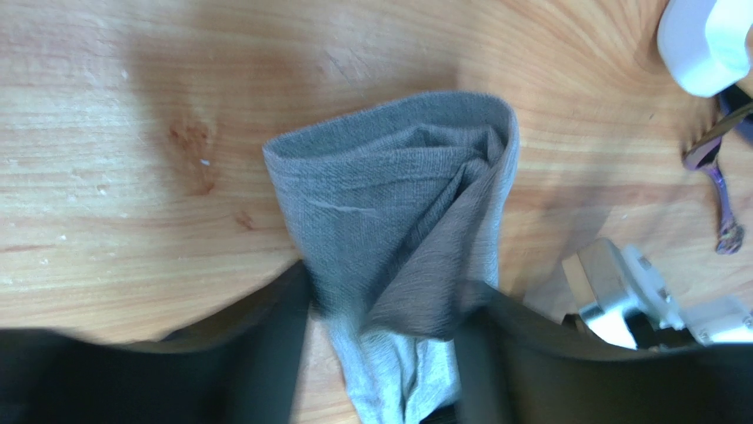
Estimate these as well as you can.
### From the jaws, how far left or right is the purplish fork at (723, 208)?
Roughly 23.9cm to the right for the purplish fork at (723, 208).

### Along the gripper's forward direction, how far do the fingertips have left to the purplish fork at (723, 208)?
Something like 9.4cm.

